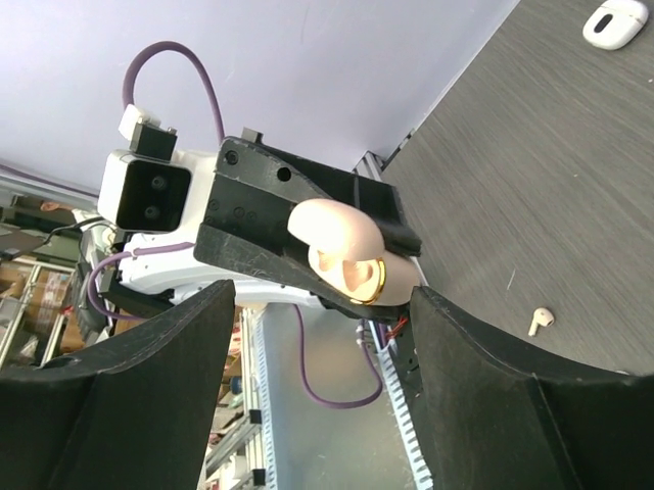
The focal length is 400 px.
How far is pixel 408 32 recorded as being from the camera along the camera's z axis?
0.61 metres

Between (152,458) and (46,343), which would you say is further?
(46,343)

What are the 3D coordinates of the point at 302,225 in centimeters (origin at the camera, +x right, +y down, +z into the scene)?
(-1.0, -0.8, 16.0)

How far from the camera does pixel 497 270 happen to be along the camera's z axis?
1.491 feet

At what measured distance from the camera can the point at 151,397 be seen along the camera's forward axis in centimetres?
7.9

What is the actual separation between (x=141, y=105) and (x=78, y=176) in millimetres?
185

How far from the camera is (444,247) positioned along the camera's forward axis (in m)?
0.53

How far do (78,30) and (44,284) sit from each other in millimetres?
3793

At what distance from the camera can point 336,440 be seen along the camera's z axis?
24.05 inches

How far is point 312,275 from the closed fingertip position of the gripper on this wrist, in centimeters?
4.3

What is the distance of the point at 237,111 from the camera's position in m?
0.65

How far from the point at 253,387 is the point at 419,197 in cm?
58.2

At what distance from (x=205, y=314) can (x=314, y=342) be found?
64.9 centimetres

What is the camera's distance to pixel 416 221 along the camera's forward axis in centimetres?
59.1

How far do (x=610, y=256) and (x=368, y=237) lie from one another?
1.043 feet

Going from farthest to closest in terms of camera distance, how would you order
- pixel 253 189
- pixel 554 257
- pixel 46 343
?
pixel 46 343 → pixel 554 257 → pixel 253 189

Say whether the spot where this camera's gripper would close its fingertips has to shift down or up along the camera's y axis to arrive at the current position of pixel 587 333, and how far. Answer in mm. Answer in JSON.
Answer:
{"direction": "down", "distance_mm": 62}

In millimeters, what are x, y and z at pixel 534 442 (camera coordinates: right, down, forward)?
(32, 30, 61)

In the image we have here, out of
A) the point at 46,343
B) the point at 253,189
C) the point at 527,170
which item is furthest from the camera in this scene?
the point at 46,343

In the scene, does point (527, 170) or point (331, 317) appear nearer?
point (527, 170)

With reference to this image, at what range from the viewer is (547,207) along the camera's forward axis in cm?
42.2

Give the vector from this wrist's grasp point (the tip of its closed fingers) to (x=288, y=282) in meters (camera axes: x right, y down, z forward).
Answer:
(-0.017, 0.001, 0.052)

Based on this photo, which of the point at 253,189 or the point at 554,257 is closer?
the point at 253,189

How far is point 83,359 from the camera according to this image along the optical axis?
0.07 m

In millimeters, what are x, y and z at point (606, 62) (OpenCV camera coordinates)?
(286, -187, 408)

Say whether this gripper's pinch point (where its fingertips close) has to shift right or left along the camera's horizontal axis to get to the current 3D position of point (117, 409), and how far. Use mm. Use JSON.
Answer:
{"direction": "left", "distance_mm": 32}

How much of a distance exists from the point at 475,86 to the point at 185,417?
1.916ft
